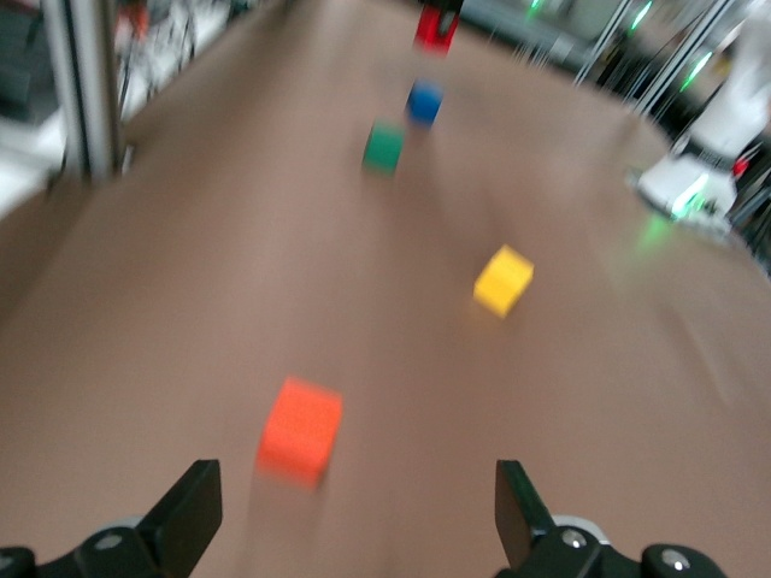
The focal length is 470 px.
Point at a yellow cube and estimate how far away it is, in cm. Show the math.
Pixel: (504, 279)
Opposite edges: (485, 268), (521, 293)
Size in pixels = √((521 − 485)² + (293 − 268)²) = 44 px
Actual size ≈ 5.2 cm
Distance = focal length × actual size ÷ size in pixels = 470 × 5.2 ÷ 44 = 55.5 cm
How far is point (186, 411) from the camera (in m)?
0.375
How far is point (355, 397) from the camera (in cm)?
43.7
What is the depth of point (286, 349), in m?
0.448
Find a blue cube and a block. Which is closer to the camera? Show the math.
Blue cube: pixel (424, 101), depth ≈ 88.2 cm
Block: pixel (306, 414), depth ≈ 35.3 cm
Compare the depths: 35.3 < 88.2
Answer: block
